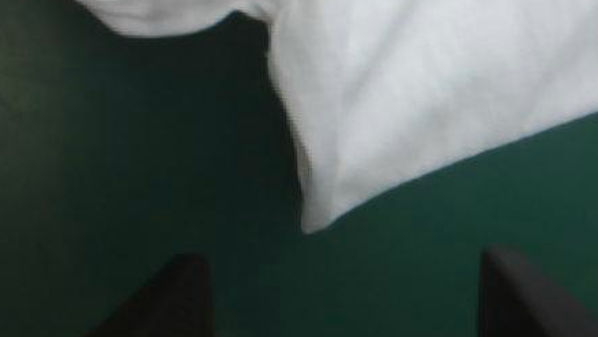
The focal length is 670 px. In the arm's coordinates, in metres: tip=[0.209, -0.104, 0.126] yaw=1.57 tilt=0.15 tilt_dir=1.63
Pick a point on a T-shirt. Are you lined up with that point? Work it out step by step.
T-shirt: at (523, 4)
Going straight down, the gripper lands at: (319, 195)
Gap right in the image: about 0.049 m
Gap up in the image: about 0.042 m
Image right, in the arm's axes = (cos(yaw), sin(yaw)) = (cos(1.57), sin(1.57)) = (0.001, 1.000)
Image up, in the arm's axes = (-sin(yaw), cos(yaw)) = (-1.000, 0.001)
Move = gap right * image right + gap up * image up = 0.049 * (0.001, 1.000) + 0.042 * (-1.000, 0.001) = (-0.042, 0.049) m
New position = tip + move = (0.209, -0.104) + (-0.042, 0.049) = (0.167, -0.055) m
Length of the move = sqrt((-0.042)^2 + 0.049^2) = 0.065 m
Lined up (within 0.02 m)? 0.065 >= 0.02, so no
